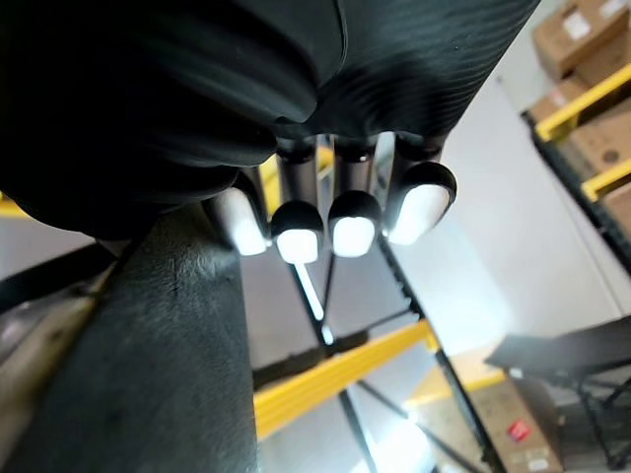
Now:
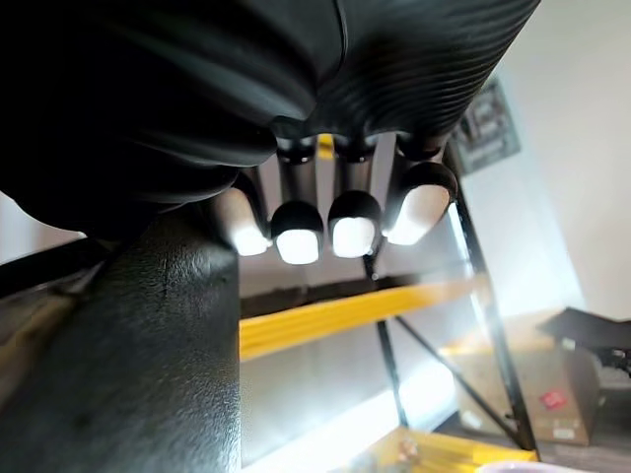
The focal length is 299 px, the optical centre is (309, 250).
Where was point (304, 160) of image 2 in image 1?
on the gripper
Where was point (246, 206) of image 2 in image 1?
on the gripper
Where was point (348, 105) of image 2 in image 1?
on the gripper
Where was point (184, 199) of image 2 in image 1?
on the gripper
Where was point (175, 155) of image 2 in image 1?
on the gripper
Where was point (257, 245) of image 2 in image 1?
on the gripper
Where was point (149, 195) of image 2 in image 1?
on the gripper
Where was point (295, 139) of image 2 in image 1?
on the gripper
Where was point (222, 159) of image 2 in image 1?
on the gripper
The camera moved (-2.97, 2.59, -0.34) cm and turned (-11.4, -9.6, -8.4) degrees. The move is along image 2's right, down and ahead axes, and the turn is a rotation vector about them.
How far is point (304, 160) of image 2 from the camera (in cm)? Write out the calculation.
In image 1: it moves with the camera, so can't triangulate
Depth ≈ 11.2 cm
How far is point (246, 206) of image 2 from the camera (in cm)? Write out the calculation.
In image 1: it moves with the camera, so can't triangulate
Depth ≈ 9.9 cm
